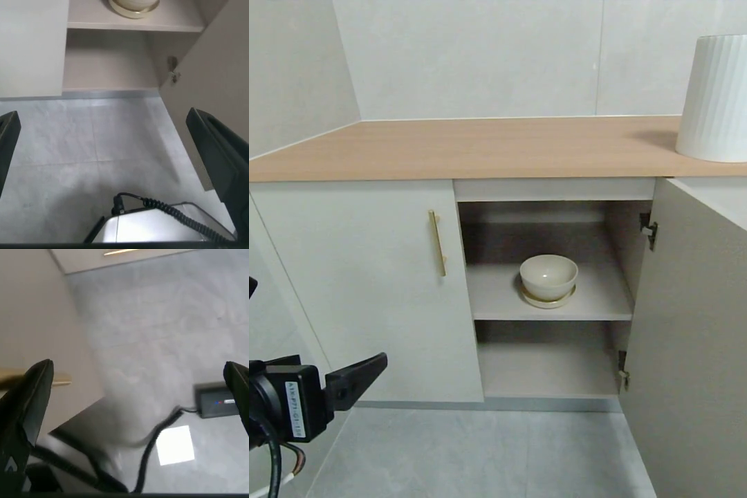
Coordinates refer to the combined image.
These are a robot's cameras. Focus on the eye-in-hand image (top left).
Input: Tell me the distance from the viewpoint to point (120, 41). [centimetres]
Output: Close to 90.3 centimetres.
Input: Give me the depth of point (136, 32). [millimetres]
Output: Close to 950 millimetres.
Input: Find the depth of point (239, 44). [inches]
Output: 22.7 inches from the camera.
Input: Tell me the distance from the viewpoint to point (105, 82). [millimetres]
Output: The camera is 796 millimetres from point (105, 82).
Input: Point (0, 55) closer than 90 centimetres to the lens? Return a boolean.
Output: True
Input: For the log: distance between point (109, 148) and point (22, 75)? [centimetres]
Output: Roughly 40.9 centimetres in a straight line.
